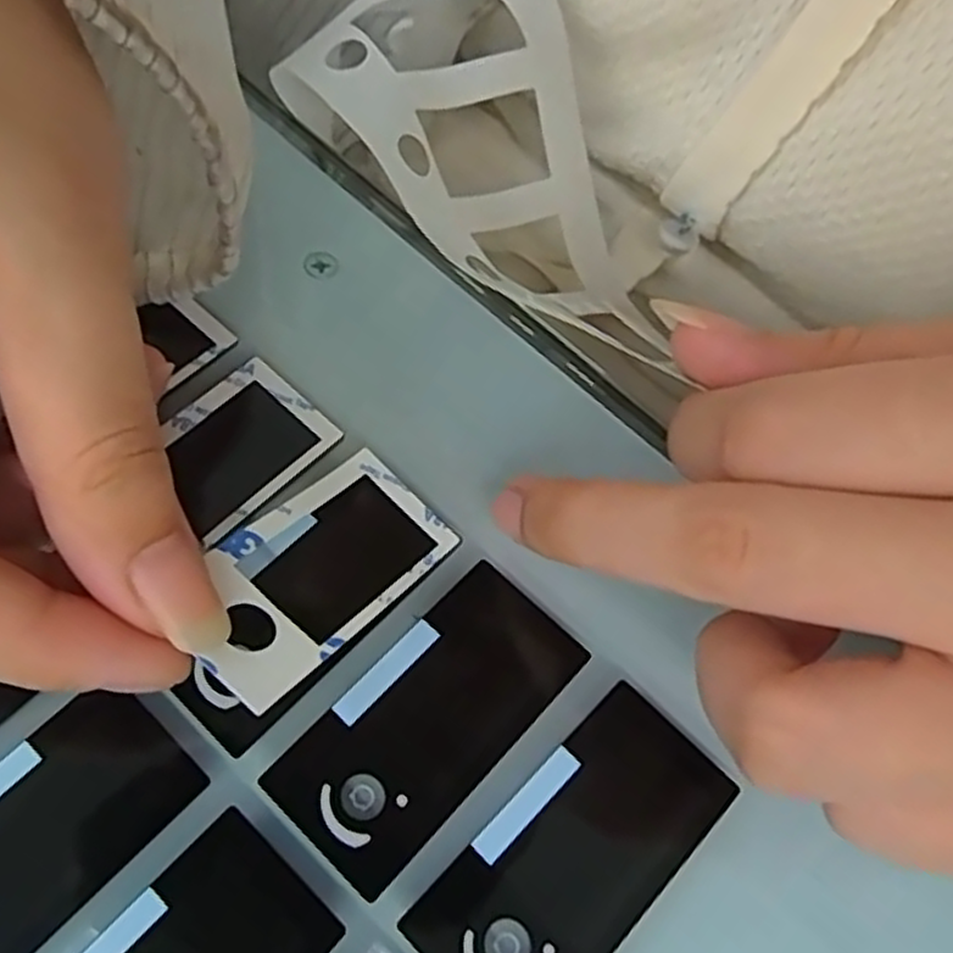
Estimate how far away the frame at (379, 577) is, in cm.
14.8
